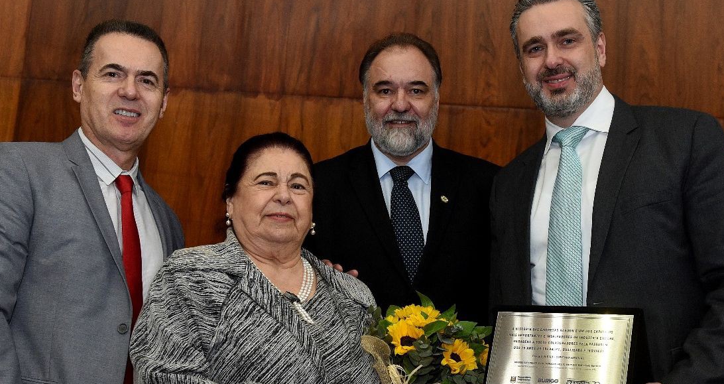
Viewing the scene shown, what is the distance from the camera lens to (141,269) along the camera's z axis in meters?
2.48

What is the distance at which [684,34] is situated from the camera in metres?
4.09

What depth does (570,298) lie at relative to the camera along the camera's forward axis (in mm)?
2356

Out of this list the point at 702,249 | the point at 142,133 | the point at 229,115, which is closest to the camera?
the point at 702,249

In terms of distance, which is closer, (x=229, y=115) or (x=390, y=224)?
(x=390, y=224)

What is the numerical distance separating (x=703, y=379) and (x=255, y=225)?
4.34 feet

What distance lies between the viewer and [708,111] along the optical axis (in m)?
4.07

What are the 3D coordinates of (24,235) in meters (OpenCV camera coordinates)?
(-0.99, 0.13, 2.24)

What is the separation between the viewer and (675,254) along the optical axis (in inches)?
89.8

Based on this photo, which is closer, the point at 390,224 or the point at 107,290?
the point at 107,290

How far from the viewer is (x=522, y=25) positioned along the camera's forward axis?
275cm

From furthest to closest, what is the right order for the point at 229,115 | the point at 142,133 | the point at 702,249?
the point at 229,115
the point at 142,133
the point at 702,249

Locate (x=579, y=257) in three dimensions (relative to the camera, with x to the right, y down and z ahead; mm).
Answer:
(664, 200, 2372)

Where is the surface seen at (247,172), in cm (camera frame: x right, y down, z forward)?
(-36, -6, 242)

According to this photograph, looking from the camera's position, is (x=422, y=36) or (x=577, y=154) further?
(x=422, y=36)

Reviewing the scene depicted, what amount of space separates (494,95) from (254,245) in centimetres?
209

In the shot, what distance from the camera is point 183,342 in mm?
2009

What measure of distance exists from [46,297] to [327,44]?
7.40ft

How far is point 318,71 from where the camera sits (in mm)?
4068

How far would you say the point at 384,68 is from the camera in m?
3.16

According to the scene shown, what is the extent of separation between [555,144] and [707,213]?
1.95ft

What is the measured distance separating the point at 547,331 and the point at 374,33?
240 centimetres

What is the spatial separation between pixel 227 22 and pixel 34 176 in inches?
75.8
